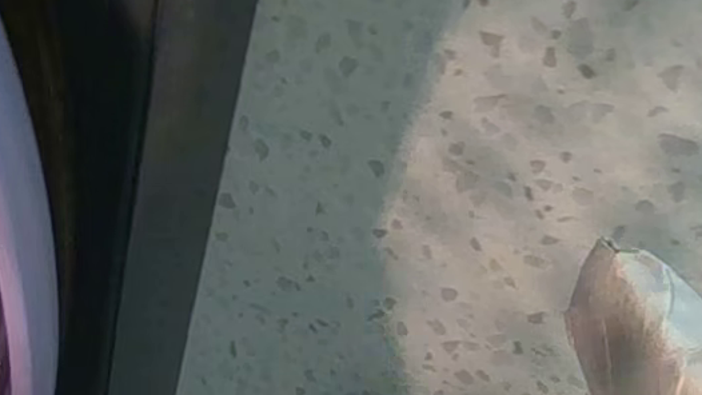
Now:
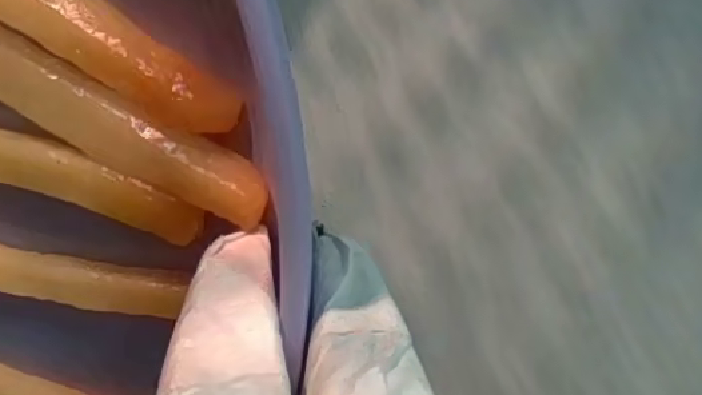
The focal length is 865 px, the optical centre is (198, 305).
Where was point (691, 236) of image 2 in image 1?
out of view
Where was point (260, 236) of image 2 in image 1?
moved
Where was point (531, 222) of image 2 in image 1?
out of view
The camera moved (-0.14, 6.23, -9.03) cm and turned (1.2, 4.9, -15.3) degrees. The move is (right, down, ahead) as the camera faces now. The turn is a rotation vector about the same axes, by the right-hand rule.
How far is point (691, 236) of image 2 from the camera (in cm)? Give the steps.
Same point in image 1: out of view, so can't triangulate
Depth ~ 21.0 cm
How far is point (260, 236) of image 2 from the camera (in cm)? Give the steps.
Same point in image 1: it moved, so can't triangulate
Depth ~ 12.5 cm
